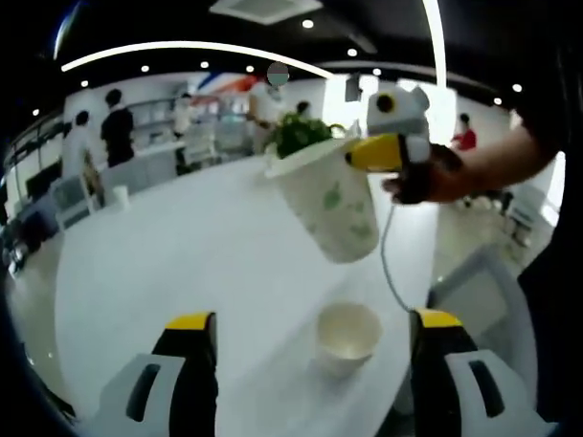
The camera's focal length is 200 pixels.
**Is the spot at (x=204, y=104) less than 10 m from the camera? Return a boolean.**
true

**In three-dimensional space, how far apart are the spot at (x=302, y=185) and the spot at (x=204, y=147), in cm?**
~295.0 cm

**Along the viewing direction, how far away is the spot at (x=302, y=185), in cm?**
~12.0 cm

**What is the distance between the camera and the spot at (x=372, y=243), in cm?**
~14.6 cm

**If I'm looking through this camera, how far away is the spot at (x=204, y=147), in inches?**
~102.3 in

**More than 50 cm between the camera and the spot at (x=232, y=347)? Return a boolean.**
false

